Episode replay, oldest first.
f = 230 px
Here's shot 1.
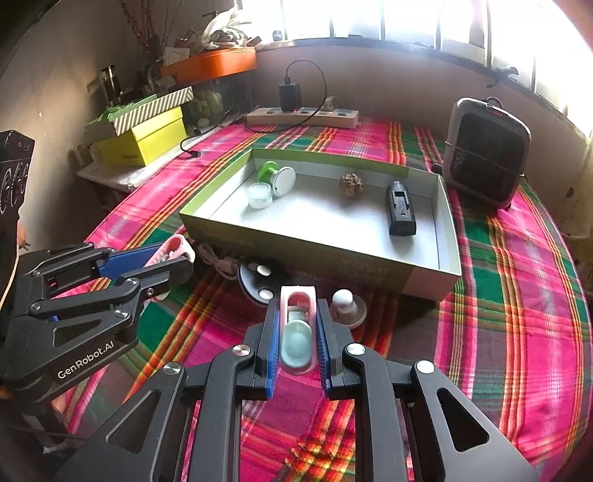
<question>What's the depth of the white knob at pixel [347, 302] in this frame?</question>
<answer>Maybe 13.1 cm.</answer>
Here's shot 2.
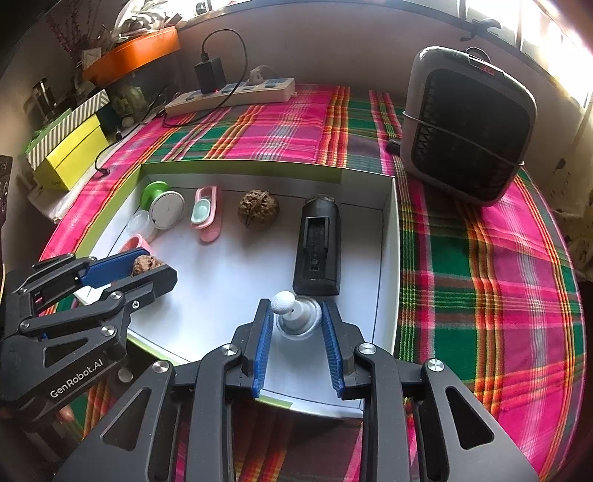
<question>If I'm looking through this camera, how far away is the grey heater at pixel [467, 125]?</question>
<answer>11.9 cm, roughly.</answer>
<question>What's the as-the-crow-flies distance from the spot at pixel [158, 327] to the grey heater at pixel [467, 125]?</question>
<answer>Just about 27.2 cm.</answer>
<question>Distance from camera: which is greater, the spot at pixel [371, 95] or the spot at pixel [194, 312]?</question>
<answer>The spot at pixel [371, 95] is farther.</answer>
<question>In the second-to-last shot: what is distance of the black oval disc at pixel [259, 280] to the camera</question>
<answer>Estimated at 16.0 cm.</answer>
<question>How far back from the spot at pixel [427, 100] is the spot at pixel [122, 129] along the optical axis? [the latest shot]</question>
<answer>About 25.6 cm.</answer>
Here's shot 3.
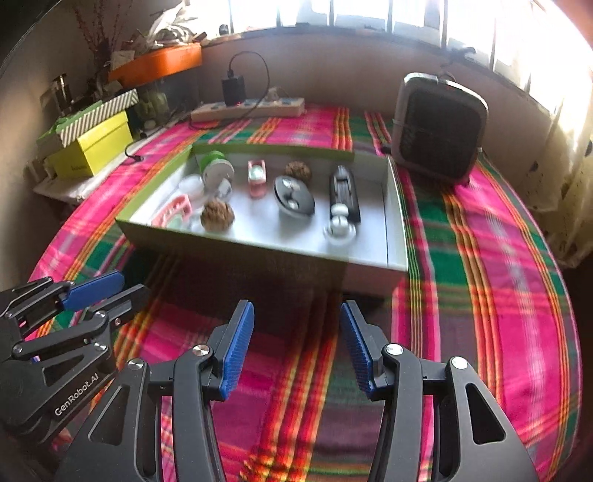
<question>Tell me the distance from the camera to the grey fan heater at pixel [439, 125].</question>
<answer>Roughly 19.7 cm.</answer>
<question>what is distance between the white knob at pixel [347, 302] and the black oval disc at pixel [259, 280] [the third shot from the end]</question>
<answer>Approximately 6.4 cm.</answer>
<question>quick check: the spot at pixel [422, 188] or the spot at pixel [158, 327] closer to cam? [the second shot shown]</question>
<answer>The spot at pixel [158, 327], I think.</answer>
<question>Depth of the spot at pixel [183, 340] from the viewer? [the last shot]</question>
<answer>Its depth is about 13.3 cm.</answer>
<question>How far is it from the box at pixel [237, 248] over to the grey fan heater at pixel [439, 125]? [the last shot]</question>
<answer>roughly 25.4 cm</answer>
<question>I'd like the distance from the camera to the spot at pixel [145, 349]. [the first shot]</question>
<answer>The camera is 14.3 cm from the spot at pixel [145, 349].</answer>
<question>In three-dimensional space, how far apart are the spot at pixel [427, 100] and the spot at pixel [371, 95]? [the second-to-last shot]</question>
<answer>Roughly 26.4 cm in a straight line.</answer>
